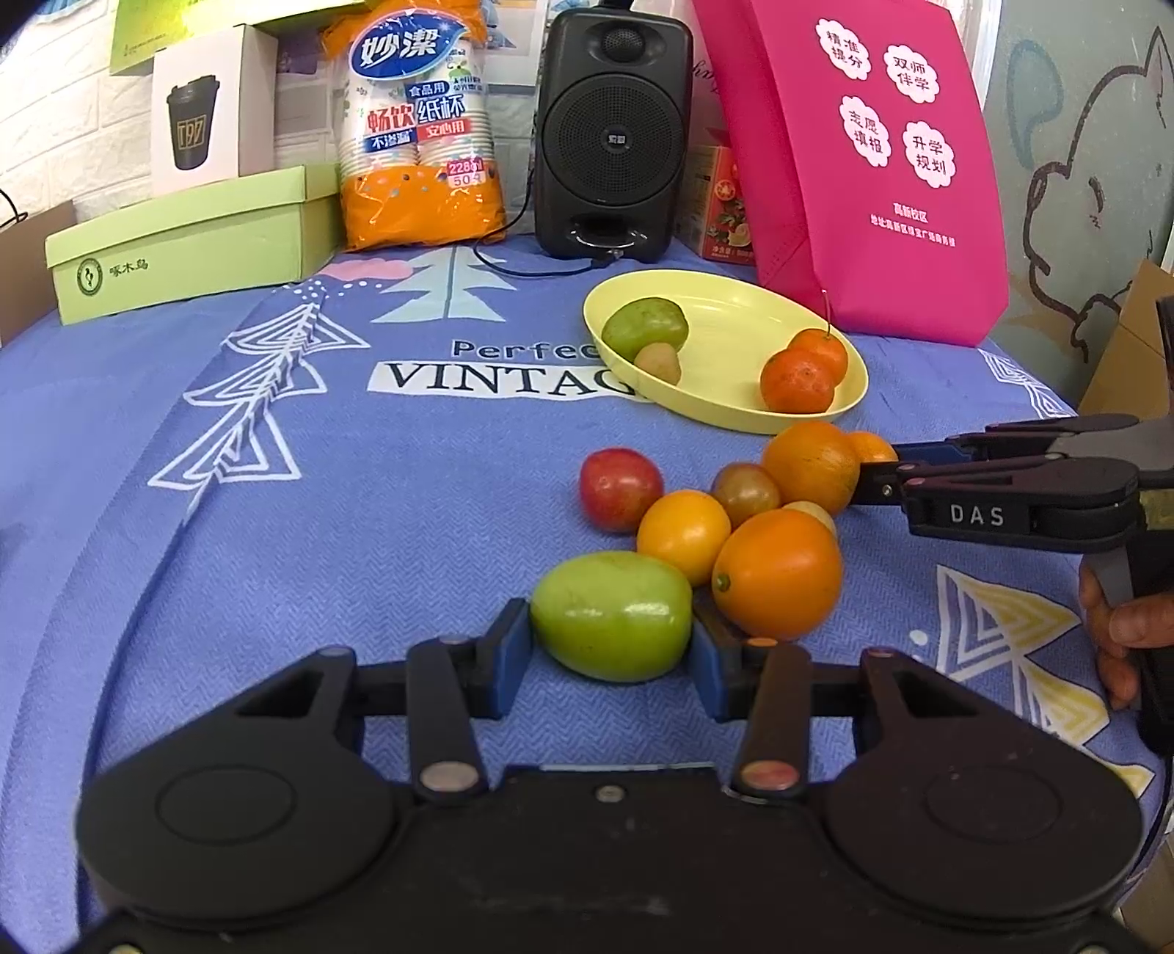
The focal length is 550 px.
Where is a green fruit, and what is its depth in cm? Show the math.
Pixel: (613, 614)
Opposite edges: (531, 616), (691, 616)
Span in pixels = 691 − 531 = 160 px
True span ≈ 4.2 cm
Distance = focal length × true span ÷ span in pixels = 550 × 4.2 ÷ 160 = 14.4 cm
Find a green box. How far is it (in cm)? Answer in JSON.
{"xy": [271, 227], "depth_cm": 32.9}
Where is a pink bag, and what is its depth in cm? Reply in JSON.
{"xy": [858, 133], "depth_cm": 37.1}
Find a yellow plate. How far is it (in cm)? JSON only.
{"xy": [739, 323], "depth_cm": 38.2}
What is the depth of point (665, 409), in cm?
28.4
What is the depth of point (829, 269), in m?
0.37
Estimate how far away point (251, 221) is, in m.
0.32
